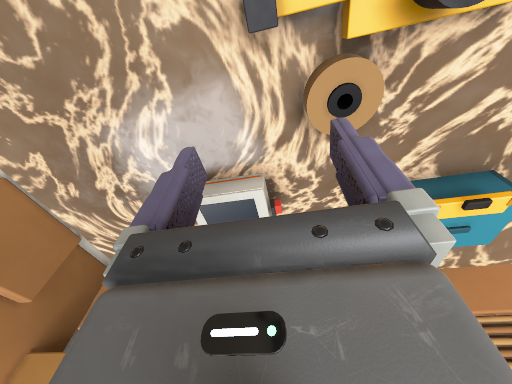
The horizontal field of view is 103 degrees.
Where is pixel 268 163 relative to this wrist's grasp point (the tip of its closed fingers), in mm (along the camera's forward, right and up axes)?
(259, 20, 27)

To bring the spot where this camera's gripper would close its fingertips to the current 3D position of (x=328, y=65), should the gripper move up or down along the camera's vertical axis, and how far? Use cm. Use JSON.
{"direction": "up", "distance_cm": 13.7}

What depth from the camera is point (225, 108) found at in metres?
0.34

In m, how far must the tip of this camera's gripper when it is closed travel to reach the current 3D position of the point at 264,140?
0.24

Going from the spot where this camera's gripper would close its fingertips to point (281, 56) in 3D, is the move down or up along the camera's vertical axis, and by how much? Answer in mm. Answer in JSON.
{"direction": "up", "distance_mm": 162}

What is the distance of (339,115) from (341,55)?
3.02 inches

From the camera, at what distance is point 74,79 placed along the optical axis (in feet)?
1.04

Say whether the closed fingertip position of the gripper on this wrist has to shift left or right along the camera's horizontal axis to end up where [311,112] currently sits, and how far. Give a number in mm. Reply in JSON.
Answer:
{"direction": "right", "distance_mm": 78}

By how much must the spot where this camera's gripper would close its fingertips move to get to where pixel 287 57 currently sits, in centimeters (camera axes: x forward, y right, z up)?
(14.1, 4.0, 16.1)

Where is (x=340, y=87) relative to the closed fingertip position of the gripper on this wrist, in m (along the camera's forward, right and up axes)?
(0.130, 0.111, 0.112)

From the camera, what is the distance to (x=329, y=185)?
1.454 ft

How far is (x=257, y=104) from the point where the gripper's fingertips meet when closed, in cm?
21.7

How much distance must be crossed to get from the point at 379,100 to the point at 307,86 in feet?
0.34

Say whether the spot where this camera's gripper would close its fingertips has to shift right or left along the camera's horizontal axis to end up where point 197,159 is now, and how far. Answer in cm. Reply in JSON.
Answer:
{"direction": "left", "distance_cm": 4.8}

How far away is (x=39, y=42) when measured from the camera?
28.7cm

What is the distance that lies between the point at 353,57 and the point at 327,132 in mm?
101

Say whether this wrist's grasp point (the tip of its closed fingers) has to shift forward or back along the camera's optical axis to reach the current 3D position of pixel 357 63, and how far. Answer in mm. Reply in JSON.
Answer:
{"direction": "forward", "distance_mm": 114}

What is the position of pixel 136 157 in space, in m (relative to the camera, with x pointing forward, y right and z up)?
(0.408, -0.237, 0.069)

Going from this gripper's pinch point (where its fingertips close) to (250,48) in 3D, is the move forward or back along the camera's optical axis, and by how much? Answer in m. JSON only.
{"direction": "forward", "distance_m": 0.136}

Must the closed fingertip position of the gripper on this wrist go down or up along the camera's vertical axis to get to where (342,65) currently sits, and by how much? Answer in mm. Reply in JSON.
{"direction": "up", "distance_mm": 134}
